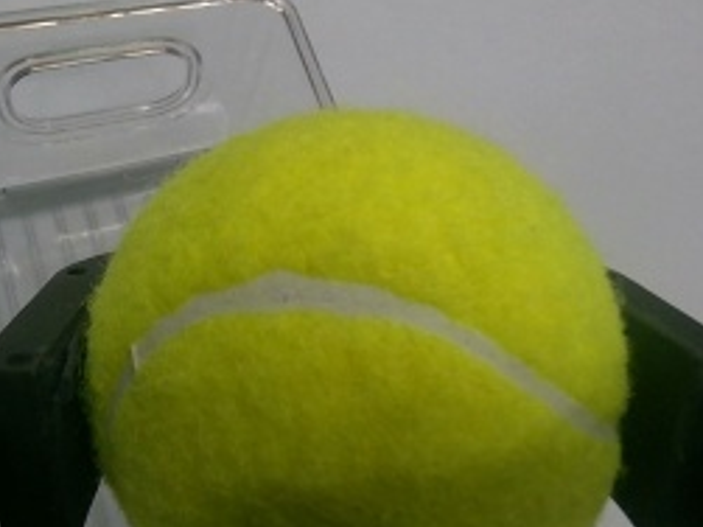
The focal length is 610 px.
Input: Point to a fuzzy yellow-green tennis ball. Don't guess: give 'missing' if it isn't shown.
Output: x=357, y=371
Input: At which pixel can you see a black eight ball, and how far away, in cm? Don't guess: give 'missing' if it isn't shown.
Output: missing
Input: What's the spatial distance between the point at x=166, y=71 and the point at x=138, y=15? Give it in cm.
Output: Around 7.4 cm.
